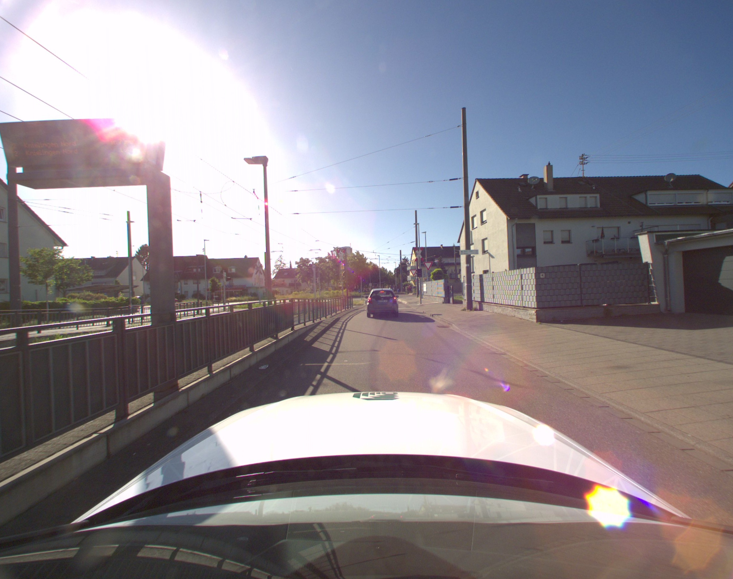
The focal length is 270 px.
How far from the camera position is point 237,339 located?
492 cm

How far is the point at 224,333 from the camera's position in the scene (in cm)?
455

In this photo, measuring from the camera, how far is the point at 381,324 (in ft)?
38.5

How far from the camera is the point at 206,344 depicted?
4.10 metres

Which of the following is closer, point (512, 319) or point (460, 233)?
point (512, 319)

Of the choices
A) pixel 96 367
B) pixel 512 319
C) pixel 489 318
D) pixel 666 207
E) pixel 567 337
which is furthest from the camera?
pixel 666 207

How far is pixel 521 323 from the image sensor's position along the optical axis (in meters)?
9.59

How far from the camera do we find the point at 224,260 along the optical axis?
7101 cm

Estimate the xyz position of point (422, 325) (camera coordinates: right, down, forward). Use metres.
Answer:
(2.10, 1.50, 11.20)

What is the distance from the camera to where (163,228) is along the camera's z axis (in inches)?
136

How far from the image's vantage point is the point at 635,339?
20.3 ft

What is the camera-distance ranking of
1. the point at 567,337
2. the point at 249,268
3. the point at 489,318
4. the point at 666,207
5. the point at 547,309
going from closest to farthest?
1. the point at 567,337
2. the point at 547,309
3. the point at 489,318
4. the point at 666,207
5. the point at 249,268

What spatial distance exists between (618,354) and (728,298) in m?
6.94

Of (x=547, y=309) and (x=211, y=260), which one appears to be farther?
(x=211, y=260)

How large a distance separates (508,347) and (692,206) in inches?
1174

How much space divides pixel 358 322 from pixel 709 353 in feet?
33.0

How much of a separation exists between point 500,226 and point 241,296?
192ft

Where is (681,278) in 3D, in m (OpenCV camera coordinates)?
(10.72, -0.31, 9.48)

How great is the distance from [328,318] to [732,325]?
13268 mm

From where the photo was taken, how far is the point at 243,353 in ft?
17.4

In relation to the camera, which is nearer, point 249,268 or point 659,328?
point 659,328

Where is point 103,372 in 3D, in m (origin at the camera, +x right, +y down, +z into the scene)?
(-2.47, 0.77, 2.53)

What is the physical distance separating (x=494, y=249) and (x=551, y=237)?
426cm
